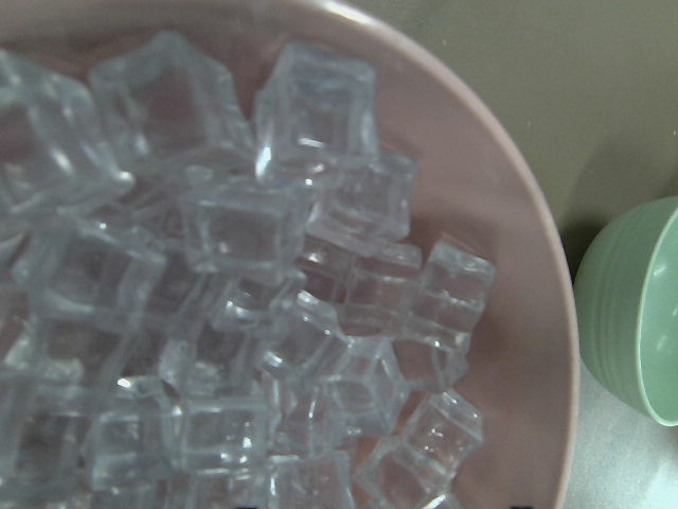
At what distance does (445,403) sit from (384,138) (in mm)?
81

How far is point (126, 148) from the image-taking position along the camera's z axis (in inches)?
3.86

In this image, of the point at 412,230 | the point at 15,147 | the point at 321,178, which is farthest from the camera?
the point at 412,230

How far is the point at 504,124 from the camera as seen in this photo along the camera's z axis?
25.9 centimetres

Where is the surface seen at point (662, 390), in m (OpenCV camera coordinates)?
(0.203, 0.087, 0.307)

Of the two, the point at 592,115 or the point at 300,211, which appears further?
the point at 592,115

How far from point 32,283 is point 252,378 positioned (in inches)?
2.31

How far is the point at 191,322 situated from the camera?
0.123 metres

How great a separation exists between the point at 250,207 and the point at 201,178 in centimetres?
1.2

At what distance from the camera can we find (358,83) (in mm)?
109

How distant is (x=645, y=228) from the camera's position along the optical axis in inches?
10.20

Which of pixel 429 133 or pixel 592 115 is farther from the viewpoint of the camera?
pixel 592 115

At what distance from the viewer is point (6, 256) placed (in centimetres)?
10.1

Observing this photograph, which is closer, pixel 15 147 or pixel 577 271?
pixel 15 147

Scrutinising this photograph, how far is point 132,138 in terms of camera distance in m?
0.098

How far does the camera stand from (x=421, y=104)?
0.372ft

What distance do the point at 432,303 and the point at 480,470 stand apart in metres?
0.055

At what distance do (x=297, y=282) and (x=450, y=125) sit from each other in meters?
0.055

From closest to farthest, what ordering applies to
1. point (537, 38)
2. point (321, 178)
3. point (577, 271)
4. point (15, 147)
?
point (15, 147)
point (321, 178)
point (537, 38)
point (577, 271)

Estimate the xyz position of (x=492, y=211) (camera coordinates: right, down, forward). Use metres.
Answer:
(0.041, -0.011, 0.131)

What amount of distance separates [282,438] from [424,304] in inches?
2.24

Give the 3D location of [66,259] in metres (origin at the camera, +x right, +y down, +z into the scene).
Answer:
(-0.058, 0.001, 0.104)

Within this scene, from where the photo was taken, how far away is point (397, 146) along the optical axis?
12.5 cm
